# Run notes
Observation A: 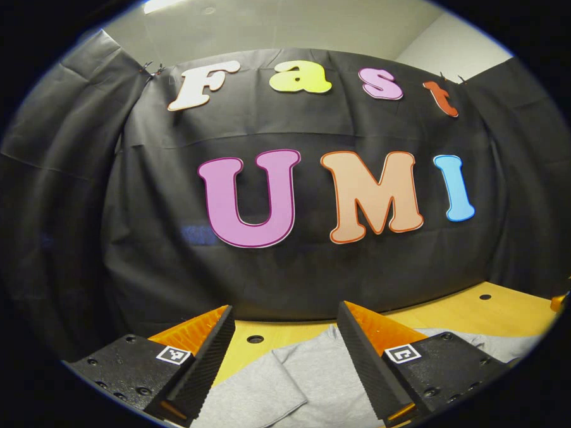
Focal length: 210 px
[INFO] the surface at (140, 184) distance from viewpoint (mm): 563
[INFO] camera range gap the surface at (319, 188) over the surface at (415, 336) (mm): 512
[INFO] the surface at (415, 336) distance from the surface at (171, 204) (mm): 685
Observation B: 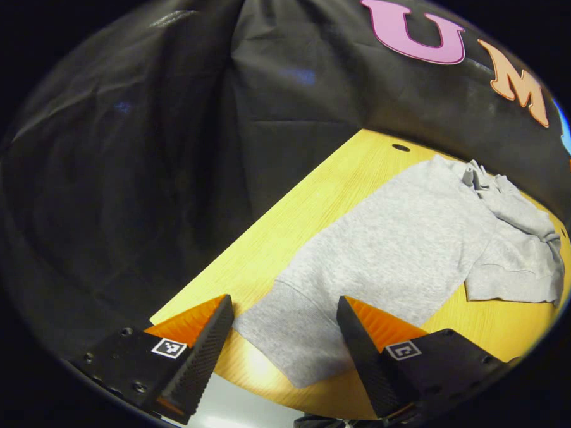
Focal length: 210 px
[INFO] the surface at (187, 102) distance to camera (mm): 361
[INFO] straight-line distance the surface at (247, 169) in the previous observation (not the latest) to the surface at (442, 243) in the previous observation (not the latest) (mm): 719
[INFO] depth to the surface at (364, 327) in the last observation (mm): 91
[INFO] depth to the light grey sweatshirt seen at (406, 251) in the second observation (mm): 180
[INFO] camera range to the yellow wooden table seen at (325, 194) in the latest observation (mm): 279
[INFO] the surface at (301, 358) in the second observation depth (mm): 104
